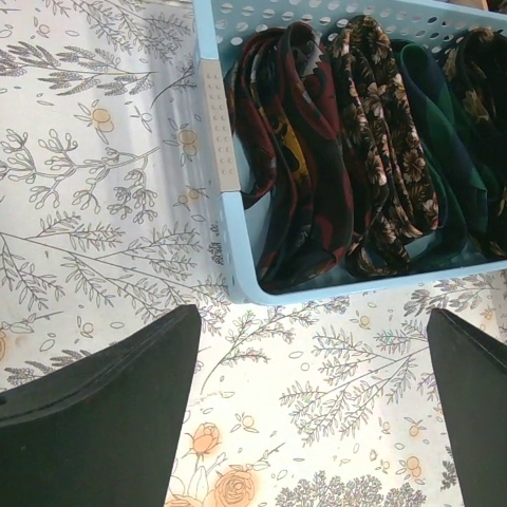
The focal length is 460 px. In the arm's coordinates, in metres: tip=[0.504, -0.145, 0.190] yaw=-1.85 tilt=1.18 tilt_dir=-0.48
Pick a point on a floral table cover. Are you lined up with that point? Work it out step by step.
Floral table cover: pixel (48, 231)
Going straight down, the gripper lands at: (204, 347)
Offset right in the picture ≈ -0.101 m
Offset up in the picture ≈ 0.067 m
Picture right, in the arm's axes = (cos(yaw), sin(yaw)) = (cos(-1.85), sin(-1.85)) = (-0.276, -0.961)
Picture up, in the arm's axes = (-sin(yaw), cos(yaw)) = (0.961, -0.276)
Move = offset right × picture right + offset up × picture up = -0.101 × (-0.276, -0.961) + 0.067 × (0.961, -0.276) = (0.092, 0.079) m
New position = tip + move = (0.504, -0.145) + (0.092, 0.079) = (0.596, -0.066) m
Distance to move = √(0.092² + 0.079²) = 0.121 m
Lined up (within 0.02 m)? 0.121 ≥ 0.02, so no
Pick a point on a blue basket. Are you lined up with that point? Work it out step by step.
Blue basket: pixel (424, 26)
Going straight down, the gripper lands at: (204, 347)
Offset right in the picture ≈ 0.140 m
Offset up in the picture ≈ 0.252 m
Picture right, in the arm's axes = (cos(yaw), sin(yaw)) = (cos(-1.85), sin(-1.85)) = (-0.276, -0.961)
Picture up, in the arm's axes = (-sin(yaw), cos(yaw)) = (0.961, -0.276)
Move = offset right × picture right + offset up × picture up = 0.140 × (-0.276, -0.961) + 0.252 × (0.961, -0.276) = (0.204, -0.204) m
New position = tip + move = (0.504, -0.145) + (0.204, -0.204) = (0.708, -0.349) m
Distance to move = √(0.204² + (-0.204)²) = 0.288 m
Lined up (within 0.02 m)? 0.288 ≥ 0.02, so no
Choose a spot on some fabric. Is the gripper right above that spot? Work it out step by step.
Fabric: pixel (396, 200)
Going straight down, the gripper lands at: (204, 347)
Offset right in the picture ≈ 0.117 m
Offset up in the picture ≈ 0.105 m
Picture right, in the arm's axes = (cos(yaw), sin(yaw)) = (cos(-1.85), sin(-1.85)) = (-0.276, -0.961)
Picture up, in the arm's axes = (-sin(yaw), cos(yaw)) = (0.961, -0.276)
Move = offset right × picture right + offset up × picture up = 0.117 × (-0.276, -0.961) + 0.105 × (0.961, -0.276) = (0.069, -0.141) m
New position = tip + move = (0.504, -0.145) + (0.069, -0.141) = (0.573, -0.286) m
Distance to move = √(0.069² + (-0.141)²) = 0.157 m
Lined up (within 0.02 m)? 0.157 ≥ 0.02, so no
